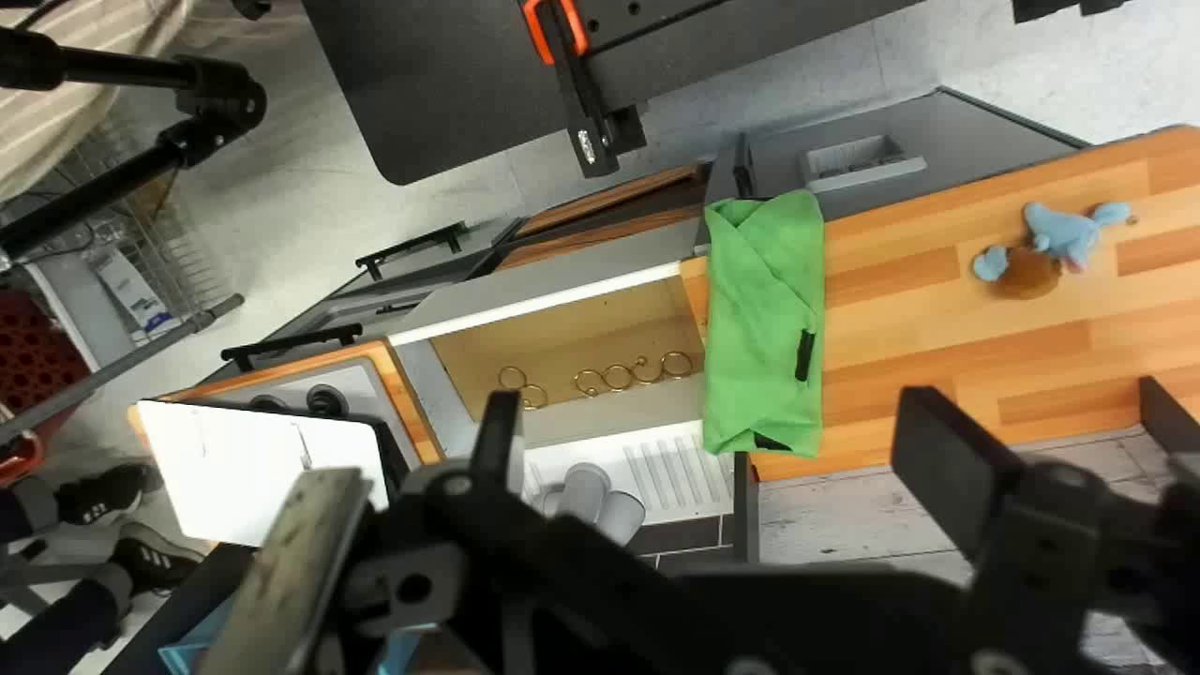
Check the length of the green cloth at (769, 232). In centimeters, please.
24.0 centimeters.
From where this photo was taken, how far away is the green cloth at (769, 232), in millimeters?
586 millimeters.
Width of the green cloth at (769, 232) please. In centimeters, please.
10.0 centimeters.
